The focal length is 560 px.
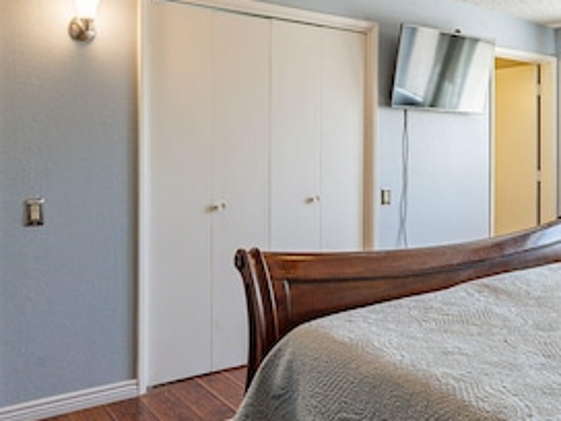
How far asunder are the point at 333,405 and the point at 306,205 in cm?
211

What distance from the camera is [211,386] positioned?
311cm

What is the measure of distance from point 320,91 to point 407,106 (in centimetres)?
71

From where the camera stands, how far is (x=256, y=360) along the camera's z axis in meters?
1.83

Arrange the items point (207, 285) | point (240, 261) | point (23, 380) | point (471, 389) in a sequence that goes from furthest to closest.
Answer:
point (207, 285) > point (23, 380) > point (240, 261) > point (471, 389)

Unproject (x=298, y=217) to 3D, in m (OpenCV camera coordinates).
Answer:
(0.12, 0.03, 3.50)

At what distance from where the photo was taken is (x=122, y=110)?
283cm

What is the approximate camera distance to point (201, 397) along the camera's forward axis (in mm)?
2986

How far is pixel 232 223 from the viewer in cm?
326

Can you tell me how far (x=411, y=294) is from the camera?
2112 millimetres

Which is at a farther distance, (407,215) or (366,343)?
(407,215)

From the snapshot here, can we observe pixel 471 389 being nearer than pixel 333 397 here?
Yes

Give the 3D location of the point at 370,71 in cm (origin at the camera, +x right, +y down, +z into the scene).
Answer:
(61, -95, 366)

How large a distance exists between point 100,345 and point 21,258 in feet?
1.90

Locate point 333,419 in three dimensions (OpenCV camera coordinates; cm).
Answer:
(14, 52, 147)

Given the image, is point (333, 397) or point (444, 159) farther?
point (444, 159)

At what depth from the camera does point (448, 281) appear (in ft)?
7.30

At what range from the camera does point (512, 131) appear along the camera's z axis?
5268 millimetres

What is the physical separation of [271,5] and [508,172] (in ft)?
10.6

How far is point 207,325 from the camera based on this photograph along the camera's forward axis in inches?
128

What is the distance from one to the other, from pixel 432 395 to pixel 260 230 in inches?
85.6

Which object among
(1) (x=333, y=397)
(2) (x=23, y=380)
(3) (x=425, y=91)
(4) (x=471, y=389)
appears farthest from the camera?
(3) (x=425, y=91)

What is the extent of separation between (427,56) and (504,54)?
1.14 meters
